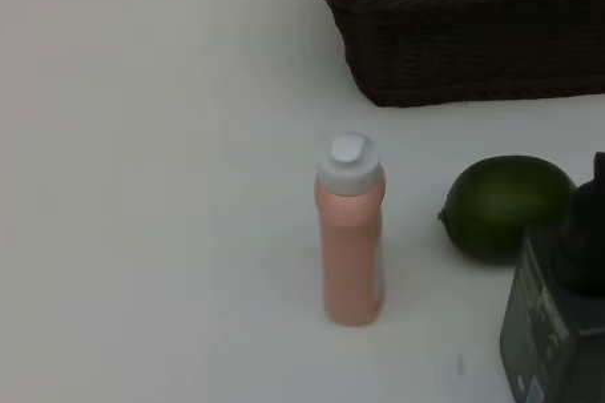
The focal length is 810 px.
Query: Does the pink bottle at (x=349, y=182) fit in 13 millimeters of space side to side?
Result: No.
